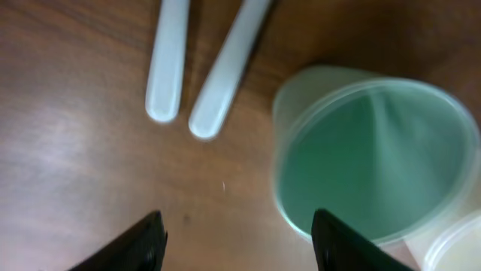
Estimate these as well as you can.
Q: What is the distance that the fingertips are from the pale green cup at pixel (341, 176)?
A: 0.07 m
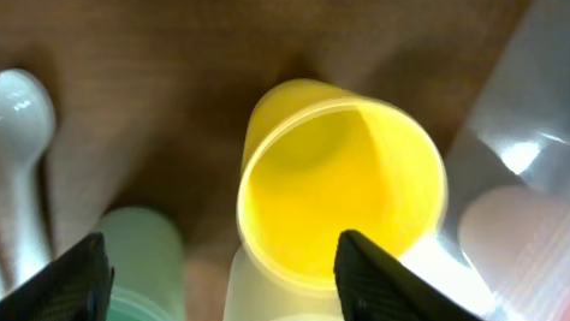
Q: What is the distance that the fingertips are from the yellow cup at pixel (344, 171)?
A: 0.12 m
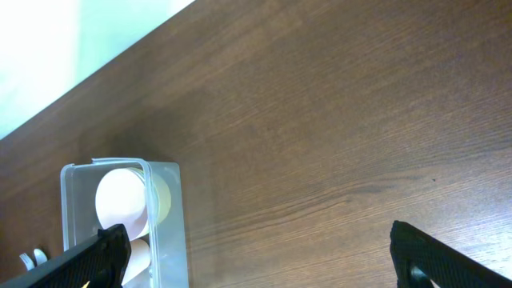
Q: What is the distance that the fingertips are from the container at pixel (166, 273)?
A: 0.38 m
